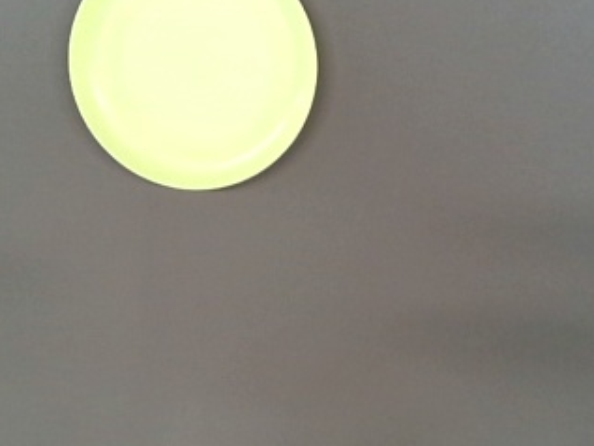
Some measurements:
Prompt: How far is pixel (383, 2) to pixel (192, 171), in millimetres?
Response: 193 millimetres

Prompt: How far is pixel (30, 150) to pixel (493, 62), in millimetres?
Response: 367 millimetres

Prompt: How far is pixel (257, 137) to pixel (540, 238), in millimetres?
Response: 242 millimetres

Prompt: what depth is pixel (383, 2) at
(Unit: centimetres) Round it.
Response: 54 centimetres

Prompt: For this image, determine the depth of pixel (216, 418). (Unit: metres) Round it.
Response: 0.64 metres

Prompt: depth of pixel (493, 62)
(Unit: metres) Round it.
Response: 0.55 metres

